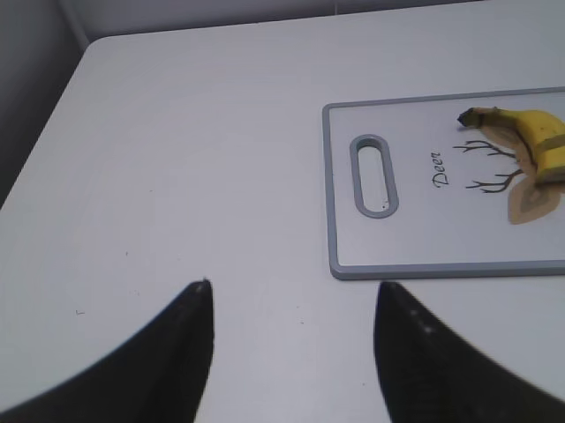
The camera depth at the board is 0.394 meters.
To grasp the grey slot handle, the gripper must open about 0.040 meters.
The distance between the lens and the grey slot handle is 0.466 meters.
